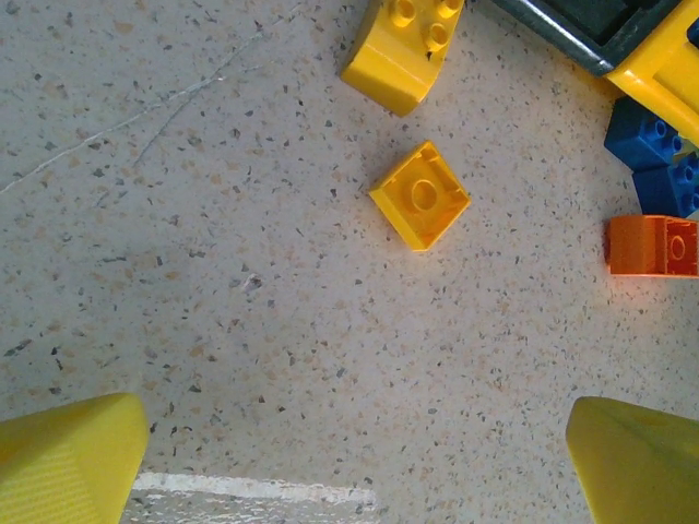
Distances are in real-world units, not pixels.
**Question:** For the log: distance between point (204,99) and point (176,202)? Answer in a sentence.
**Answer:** In the real scene, point (204,99) and point (176,202) are separated by 3.7 cm, point to point.

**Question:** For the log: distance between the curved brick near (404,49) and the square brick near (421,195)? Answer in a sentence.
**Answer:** In the real scene, the curved brick near (404,49) and the square brick near (421,195) are separated by 5.4 cm, point to point.

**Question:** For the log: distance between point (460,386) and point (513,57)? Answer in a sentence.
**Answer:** In the real scene, point (460,386) and point (513,57) are separated by 16.0 cm, point to point.

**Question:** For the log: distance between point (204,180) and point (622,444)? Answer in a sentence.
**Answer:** In the real scene, point (204,180) and point (622,444) are separated by 13.3 cm, point to point.

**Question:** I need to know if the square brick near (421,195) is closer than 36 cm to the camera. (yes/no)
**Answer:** Yes

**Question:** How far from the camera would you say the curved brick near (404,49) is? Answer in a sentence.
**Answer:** Looking through the camera, the curved brick near (404,49) is about 15.6 cm away.

